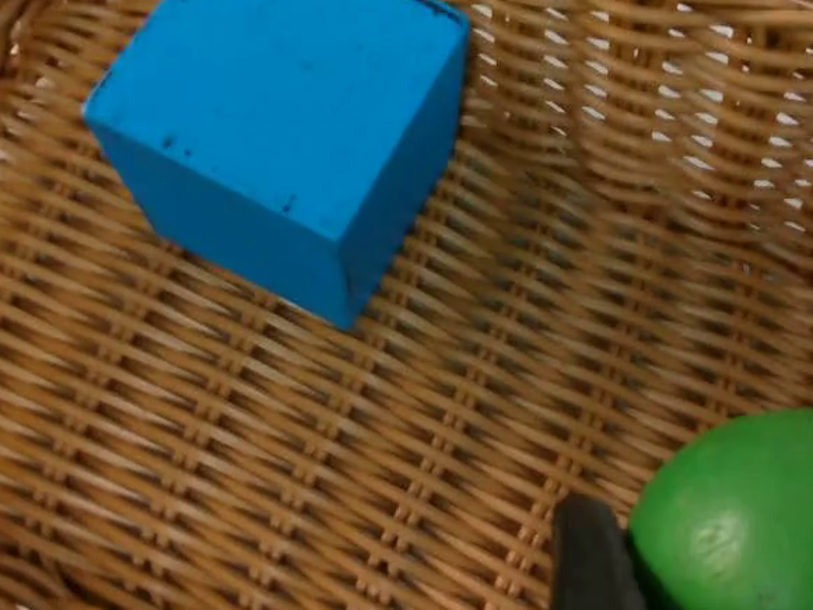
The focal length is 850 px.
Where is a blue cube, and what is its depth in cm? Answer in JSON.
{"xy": [274, 118], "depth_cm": 14.8}
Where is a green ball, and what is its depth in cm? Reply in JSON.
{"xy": [763, 530], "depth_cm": 9.5}
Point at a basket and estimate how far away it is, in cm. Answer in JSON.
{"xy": [648, 258], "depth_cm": 19.7}
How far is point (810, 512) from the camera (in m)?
0.09
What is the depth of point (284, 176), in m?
0.14
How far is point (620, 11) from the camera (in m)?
0.16
